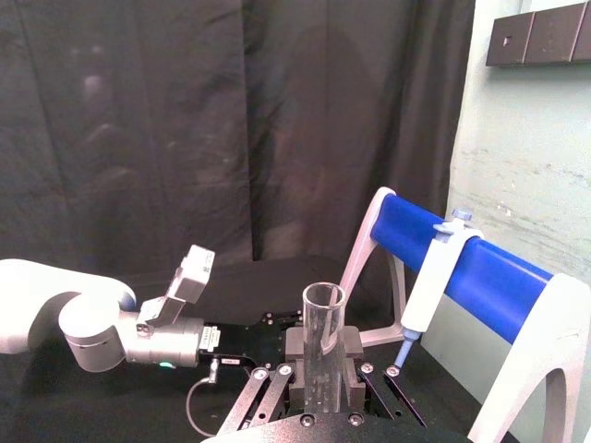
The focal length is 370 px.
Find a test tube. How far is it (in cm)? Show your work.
Position in the image: (323, 297)
Opposite edges: (304, 347), (343, 347)
Apparent span = 343 - 304 = 39 px
Actual span ≈ 1.5 cm
Depth = focal length · actual span / apparent span = 370 · 1.5 / 39 = 14.2 cm
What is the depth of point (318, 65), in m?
0.772
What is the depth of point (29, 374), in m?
0.520
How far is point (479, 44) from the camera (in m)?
0.779
